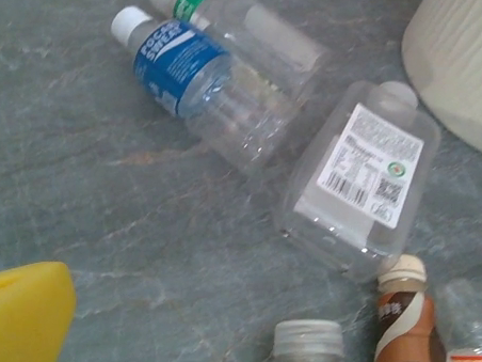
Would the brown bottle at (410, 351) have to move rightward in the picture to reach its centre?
no
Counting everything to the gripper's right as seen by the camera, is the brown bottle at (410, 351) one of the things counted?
yes
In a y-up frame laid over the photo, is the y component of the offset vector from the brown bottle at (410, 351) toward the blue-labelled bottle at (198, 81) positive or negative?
positive
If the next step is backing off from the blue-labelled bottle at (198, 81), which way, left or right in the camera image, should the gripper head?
right
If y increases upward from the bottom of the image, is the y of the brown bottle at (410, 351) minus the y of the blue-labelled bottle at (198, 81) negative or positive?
negative
